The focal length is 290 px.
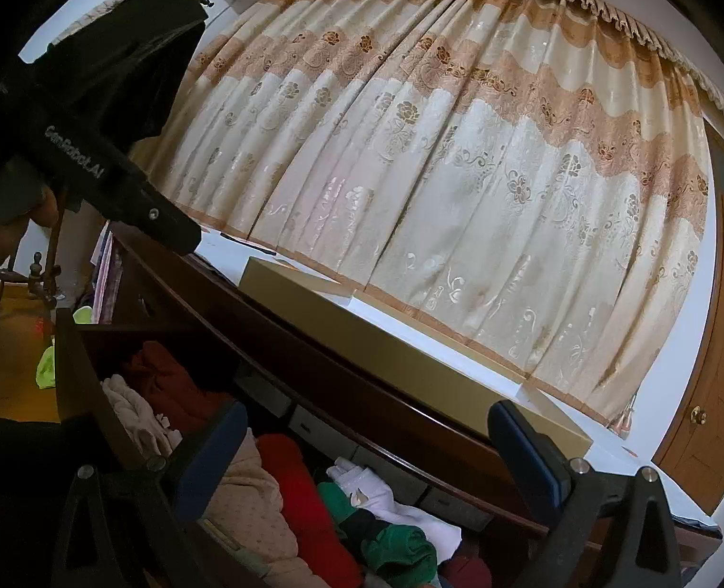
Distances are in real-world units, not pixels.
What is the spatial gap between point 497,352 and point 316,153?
0.812 meters

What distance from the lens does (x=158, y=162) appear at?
3.656 ft

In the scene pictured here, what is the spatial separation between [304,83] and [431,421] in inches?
47.78

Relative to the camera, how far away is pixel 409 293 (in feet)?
2.562

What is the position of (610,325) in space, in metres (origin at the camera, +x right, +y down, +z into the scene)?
(0.652, 0.067, 0.555)

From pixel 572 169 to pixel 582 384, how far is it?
0.592 meters

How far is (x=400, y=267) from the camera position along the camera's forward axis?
79.0 centimetres

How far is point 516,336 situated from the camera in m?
0.672

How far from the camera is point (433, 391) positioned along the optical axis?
0.172 m

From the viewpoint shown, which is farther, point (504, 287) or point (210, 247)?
point (504, 287)

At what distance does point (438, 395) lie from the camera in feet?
0.560

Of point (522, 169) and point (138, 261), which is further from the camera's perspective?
point (522, 169)

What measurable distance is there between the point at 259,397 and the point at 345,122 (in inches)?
34.43

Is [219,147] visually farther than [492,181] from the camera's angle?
Yes

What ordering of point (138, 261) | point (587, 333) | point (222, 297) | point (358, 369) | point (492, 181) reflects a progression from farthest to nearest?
point (492, 181), point (587, 333), point (138, 261), point (222, 297), point (358, 369)

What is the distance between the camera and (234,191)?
929 millimetres

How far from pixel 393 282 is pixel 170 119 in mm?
1465

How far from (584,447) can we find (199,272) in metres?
0.361

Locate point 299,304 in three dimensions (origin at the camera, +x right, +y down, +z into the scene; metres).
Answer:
(-0.046, 0.007, 0.210)

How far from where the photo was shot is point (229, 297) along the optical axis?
9.53 inches

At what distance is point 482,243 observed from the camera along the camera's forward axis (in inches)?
28.21

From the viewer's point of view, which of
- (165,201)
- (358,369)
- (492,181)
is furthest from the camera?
(492,181)

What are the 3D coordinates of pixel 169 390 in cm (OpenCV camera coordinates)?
(-15.5, 7.3, 18.6)
